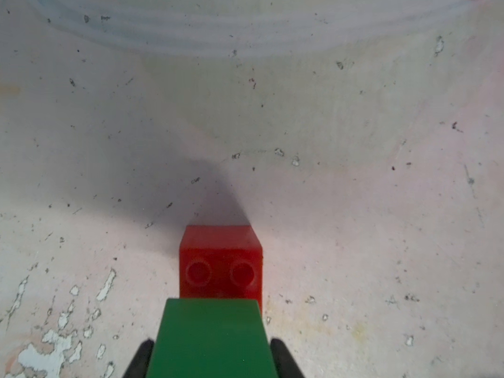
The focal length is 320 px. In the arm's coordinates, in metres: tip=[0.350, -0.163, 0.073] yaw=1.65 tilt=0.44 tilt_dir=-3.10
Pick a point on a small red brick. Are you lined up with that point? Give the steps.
Small red brick: at (220, 263)
Where the gripper would land: (211, 344)
Offset right in the picture: about 0.003 m
Offset up in the picture: about 0.016 m
Picture right, in the arm's axes = (cos(yaw), sin(yaw)) = (cos(1.65), sin(1.65)) = (-0.079, 0.997)
Picture up, in the arm's axes = (-sin(yaw), cos(yaw)) = (-0.997, -0.079)
Move = offset right * picture right + offset up * picture up = 0.003 * (-0.079, 0.997) + 0.016 * (-0.997, -0.079) = (-0.016, 0.002) m
Target = tip + move = (0.350, -0.163) + (-0.016, 0.002) = (0.334, -0.161) m
Distance to move = sqrt((-0.016)^2 + 0.002^2) = 0.016 m
Lined up (within 0.02 m)? 0.016 < 0.02, so yes
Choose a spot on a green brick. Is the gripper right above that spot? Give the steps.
Green brick: at (211, 346)
Where the gripper would land: (211, 344)
Offset right in the picture: about 0.000 m
Offset up in the picture: about 0.007 m
Picture right, in the arm's axes = (cos(yaw), sin(yaw)) = (cos(1.65), sin(1.65)) = (-0.079, 0.997)
Picture up, in the arm's axes = (-sin(yaw), cos(yaw)) = (-0.997, -0.079)
Move = offset right * picture right + offset up * picture up = 0.000 * (-0.079, 0.997) + 0.007 * (-0.997, -0.079) = (-0.007, -0.001) m
Target = tip + move = (0.350, -0.163) + (-0.007, -0.001) = (0.343, -0.164) m
Distance to move = sqrt((-0.007)^2 + (-0.001)^2) = 0.007 m
Lined up (within 0.02 m)? 0.007 < 0.02, so yes
